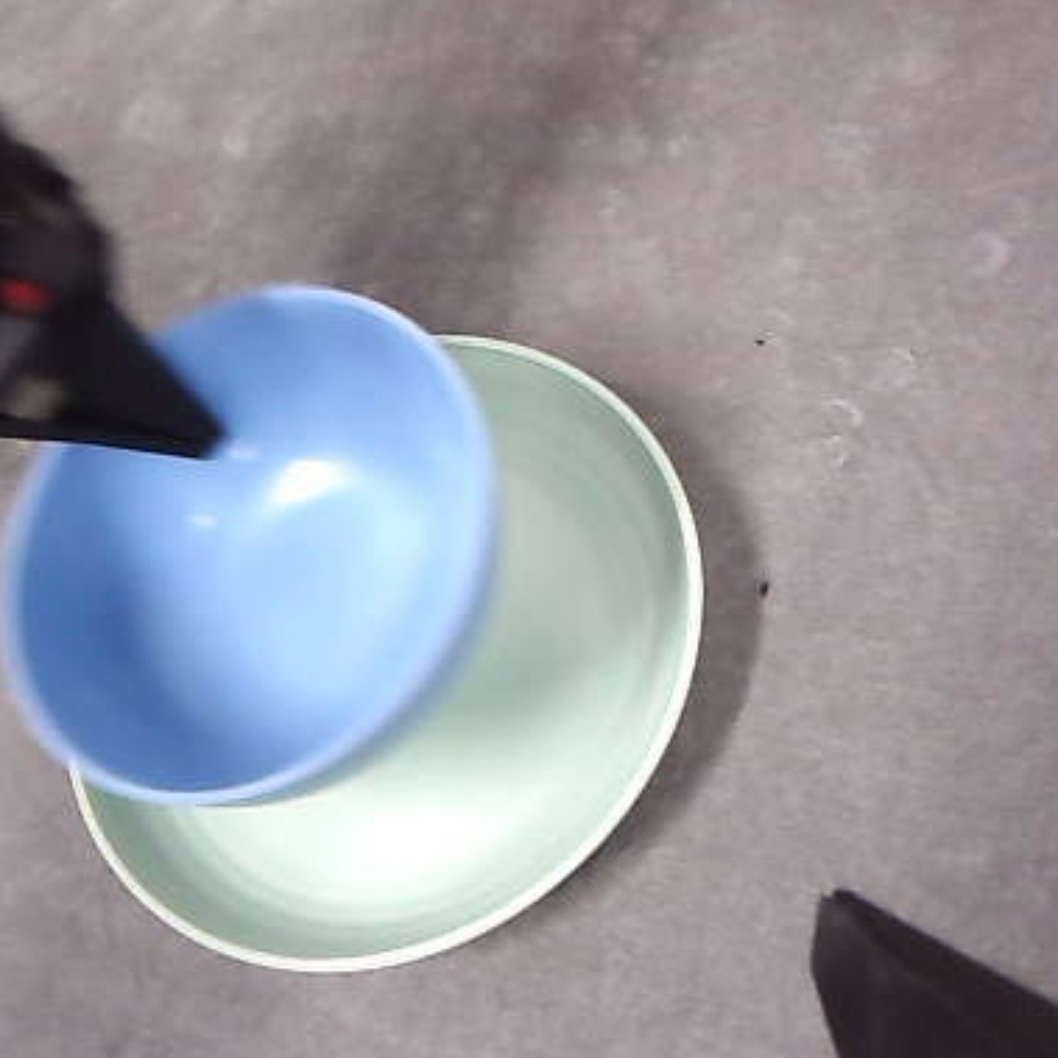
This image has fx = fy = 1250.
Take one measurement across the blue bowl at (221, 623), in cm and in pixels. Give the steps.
Actual size ≈ 14.2 cm
Opposite edges: (54, 752), (451, 364)
Size in pixels = √((451 − 54)² + (752 − 364)²) = 555 px
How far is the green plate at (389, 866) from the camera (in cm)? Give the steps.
Actual size ≈ 18.3 cm
Opposite edges: (218, 949), (651, 441)
Size in pixels = √((651 − 218)² + (949 − 441)²) = 667 px
Distance = focal length × actual size ÷ size in pixels = 1250 × 18.3 ÷ 667 = 34.3 cm
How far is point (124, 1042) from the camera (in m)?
0.37
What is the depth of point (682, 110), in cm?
42.7
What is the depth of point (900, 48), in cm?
40.1
